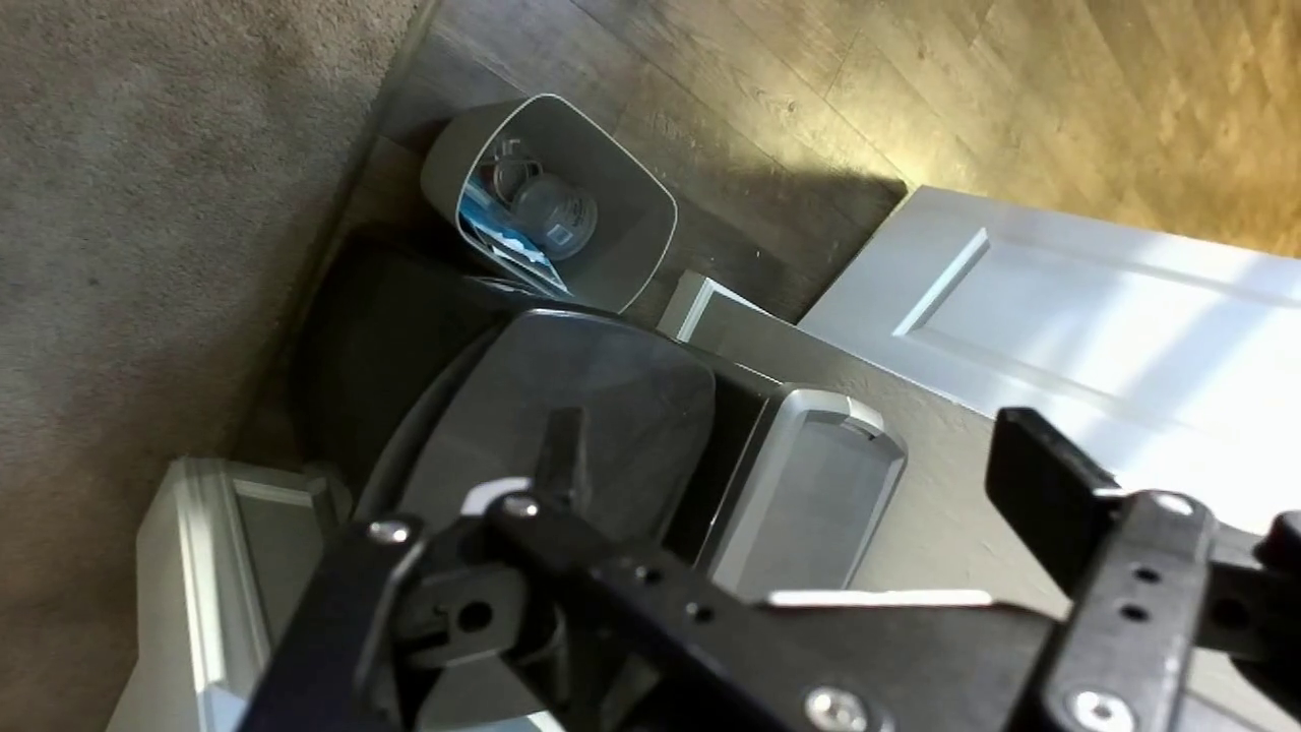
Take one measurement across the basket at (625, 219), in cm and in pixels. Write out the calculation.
True size ≈ 33.8 cm
Edge pixels: (454, 118), (645, 285)
Size in pixels = √((645 - 454)² + (285 - 118)²) = 254 px
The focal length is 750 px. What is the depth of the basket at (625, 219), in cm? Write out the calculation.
Distance from the camera = focal length × true size / size in pixels = 750 × 33.8 / 254 = 99.8 cm
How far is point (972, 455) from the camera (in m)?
0.907
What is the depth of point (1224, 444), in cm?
104.9
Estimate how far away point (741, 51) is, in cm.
126.1
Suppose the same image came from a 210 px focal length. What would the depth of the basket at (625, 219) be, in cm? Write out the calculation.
Distance from the camera = focal length × true size / size in pixels = 210 × 33.8 / 254 = 27.9 cm
